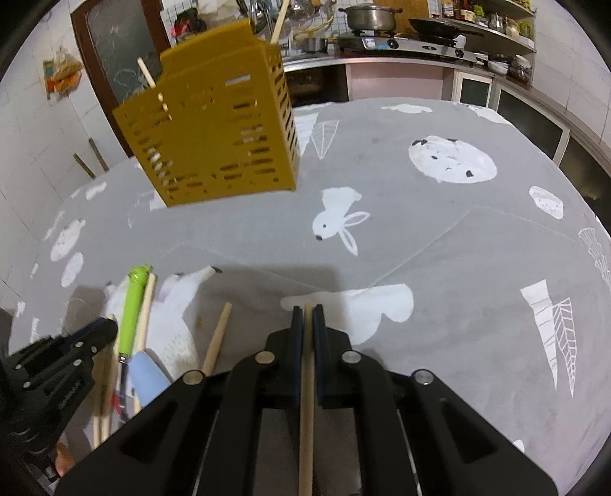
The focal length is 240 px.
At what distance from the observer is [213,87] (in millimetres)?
132

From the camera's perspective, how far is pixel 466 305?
0.390 feet

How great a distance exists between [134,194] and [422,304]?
362 millimetres

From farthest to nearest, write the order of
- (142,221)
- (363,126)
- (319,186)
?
(363,126) → (142,221) → (319,186)

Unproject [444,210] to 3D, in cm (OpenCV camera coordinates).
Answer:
(11.1, -3.2, 16.5)

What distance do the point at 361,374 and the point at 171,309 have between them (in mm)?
145

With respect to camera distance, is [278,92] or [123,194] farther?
[123,194]

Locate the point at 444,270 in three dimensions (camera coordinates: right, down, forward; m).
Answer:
(0.091, 0.013, 0.136)

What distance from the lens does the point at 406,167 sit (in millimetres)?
202

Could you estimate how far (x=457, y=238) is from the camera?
0.15m

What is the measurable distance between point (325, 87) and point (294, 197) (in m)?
0.94

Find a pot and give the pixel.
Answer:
(370,17)

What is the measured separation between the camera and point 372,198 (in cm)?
18.3

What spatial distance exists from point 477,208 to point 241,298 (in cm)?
20.1

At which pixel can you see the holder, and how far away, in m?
(214, 134), 0.164 m

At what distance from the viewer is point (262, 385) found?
65mm

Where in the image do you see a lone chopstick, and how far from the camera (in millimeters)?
[217,337], 129 millimeters

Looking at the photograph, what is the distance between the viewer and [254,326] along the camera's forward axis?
135 mm

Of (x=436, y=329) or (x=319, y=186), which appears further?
(x=319, y=186)

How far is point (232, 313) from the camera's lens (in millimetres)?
142
